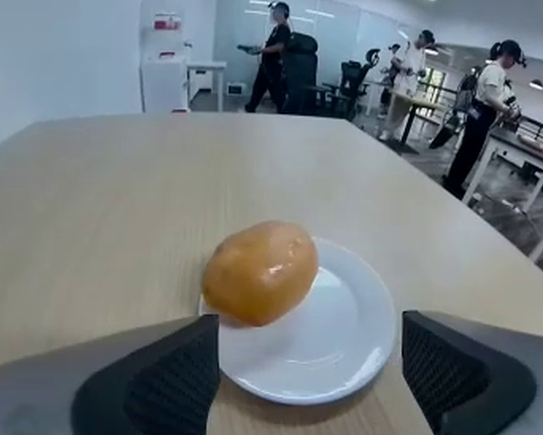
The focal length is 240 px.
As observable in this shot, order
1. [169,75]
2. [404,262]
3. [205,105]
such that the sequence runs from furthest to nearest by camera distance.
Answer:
[205,105] → [169,75] → [404,262]

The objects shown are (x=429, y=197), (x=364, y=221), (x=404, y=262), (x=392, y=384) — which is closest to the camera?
(x=392, y=384)

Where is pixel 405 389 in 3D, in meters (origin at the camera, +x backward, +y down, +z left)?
(-0.120, 0.112, -0.080)

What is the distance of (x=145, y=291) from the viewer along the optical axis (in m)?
0.180

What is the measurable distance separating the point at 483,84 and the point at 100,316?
2234 mm

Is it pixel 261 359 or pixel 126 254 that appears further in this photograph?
pixel 126 254

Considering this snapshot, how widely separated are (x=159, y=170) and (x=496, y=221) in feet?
7.819

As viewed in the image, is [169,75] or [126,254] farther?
[169,75]

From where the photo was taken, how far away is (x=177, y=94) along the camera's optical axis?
1534 millimetres

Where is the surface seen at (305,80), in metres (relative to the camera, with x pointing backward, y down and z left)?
(-1.883, -1.202, -0.272)

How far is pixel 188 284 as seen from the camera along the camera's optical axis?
0.620ft

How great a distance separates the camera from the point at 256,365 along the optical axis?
13.2 cm

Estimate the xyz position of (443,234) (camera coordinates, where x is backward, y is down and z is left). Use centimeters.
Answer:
(-26.0, 2.5, -21.9)

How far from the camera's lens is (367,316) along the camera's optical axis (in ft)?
0.523

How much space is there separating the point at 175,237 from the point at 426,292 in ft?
0.798

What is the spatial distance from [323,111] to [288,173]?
2032mm

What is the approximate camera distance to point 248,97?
14.944 ft

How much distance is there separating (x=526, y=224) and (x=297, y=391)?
2723 mm

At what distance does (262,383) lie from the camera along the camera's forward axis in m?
0.123

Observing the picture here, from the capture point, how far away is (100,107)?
3.142ft

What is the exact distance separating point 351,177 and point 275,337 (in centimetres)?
30.0

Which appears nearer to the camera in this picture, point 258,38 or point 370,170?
point 370,170

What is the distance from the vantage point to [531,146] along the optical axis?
1.083 metres
